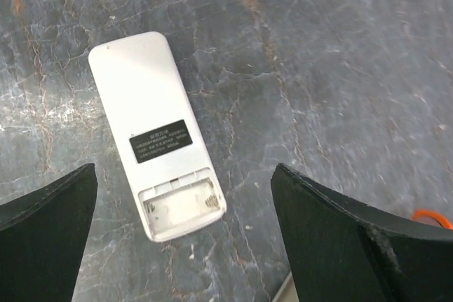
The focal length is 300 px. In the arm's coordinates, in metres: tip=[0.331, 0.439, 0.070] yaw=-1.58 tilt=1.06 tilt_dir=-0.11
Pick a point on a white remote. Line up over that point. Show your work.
White remote: at (160, 144)
Spot straight below the gripper: (172, 172)
Error right in the picture: about -0.007 m
Error up in the picture: about 0.017 m
Picture right, in the arm's axes = (cos(yaw), sin(yaw)) = (cos(-1.58), sin(-1.58)) = (-0.009, -1.000)
Picture up, in the arm's axes = (-sin(yaw), cos(yaw)) = (1.000, -0.009)
Move = error right * picture right + error up * picture up = -0.007 * (-0.009, -1.000) + 0.017 * (1.000, -0.009) = (0.017, 0.007) m
New position = tip + move = (0.331, 0.439) + (0.017, 0.007) = (0.348, 0.446) m
Distance to move = sqrt(0.017^2 + 0.007^2) = 0.018 m
Lined up before the move (within 0.02 m)? 0.018 < 0.02, so yes
